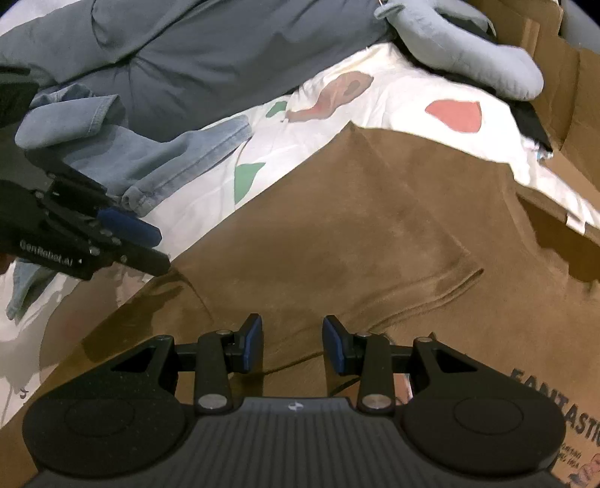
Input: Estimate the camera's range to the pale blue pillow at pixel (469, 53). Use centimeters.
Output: 25.0
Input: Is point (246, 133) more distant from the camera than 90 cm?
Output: No
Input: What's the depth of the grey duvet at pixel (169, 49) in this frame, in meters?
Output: 0.334
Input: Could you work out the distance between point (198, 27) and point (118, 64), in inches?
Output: 6.5
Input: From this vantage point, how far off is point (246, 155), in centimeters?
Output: 32.2
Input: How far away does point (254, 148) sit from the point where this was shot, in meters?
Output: 0.332
